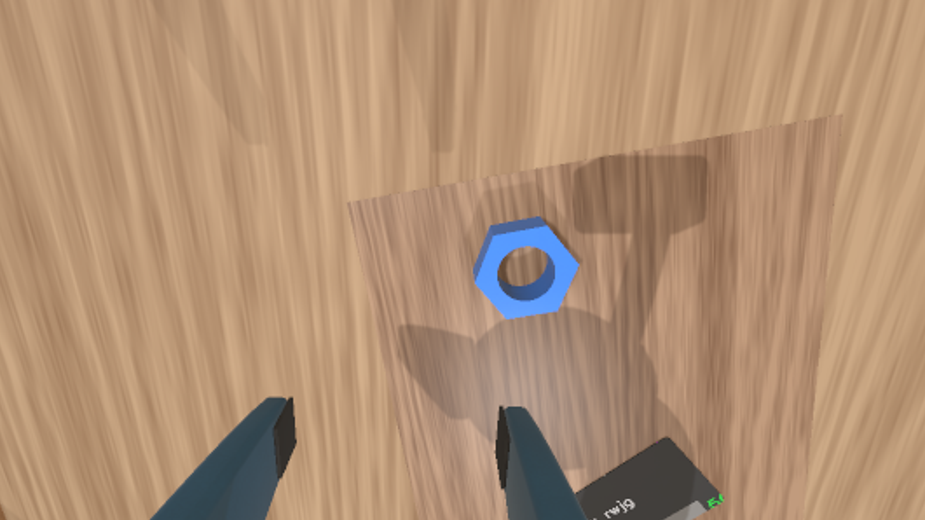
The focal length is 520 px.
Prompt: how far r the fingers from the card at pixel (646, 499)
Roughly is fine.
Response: About 197 millimeters

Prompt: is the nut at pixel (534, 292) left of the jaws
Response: No

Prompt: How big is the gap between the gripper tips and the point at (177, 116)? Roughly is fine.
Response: About 171 millimeters

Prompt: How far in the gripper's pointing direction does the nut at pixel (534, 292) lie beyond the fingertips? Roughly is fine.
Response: About 89 millimeters

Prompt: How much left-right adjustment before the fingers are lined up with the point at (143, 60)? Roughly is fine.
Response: Left: 115 millimeters

